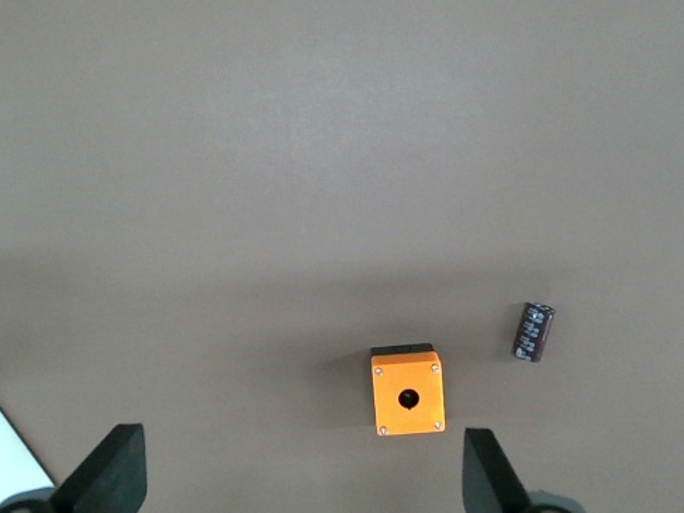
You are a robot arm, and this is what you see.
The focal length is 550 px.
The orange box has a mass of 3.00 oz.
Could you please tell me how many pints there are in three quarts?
There are six pints in three quarts.
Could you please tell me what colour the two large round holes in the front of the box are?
There's only one, and it's black.
What's the distance between the small black component at <534, 330> and the spot at <490, 33>?
About 12.9 inches
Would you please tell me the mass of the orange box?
3.00 oz
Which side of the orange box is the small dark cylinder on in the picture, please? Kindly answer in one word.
Right
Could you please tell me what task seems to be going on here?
A two-fingered gripper seems to be getting ready to pick up an object from a plain grey surface.
